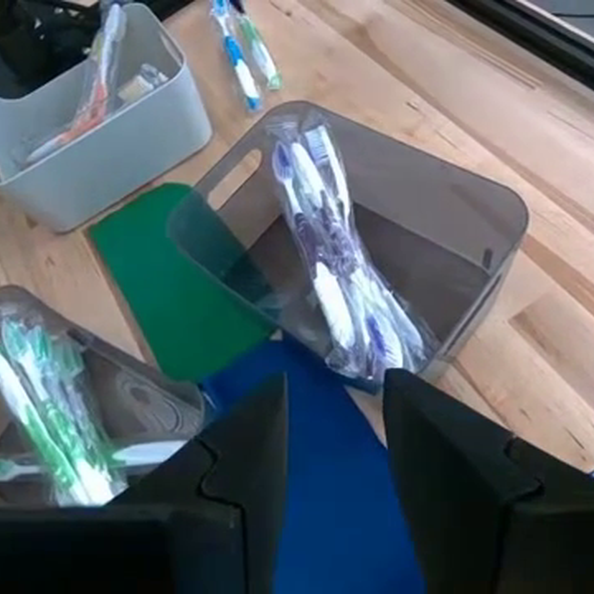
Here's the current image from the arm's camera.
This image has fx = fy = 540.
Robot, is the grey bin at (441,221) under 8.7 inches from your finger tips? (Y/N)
N
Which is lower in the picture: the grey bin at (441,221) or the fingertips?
the fingertips
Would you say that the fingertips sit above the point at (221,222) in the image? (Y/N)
N
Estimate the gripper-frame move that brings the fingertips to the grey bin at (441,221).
right: 3.6 inches, down: 1.0 inches and forward: 10.6 inches
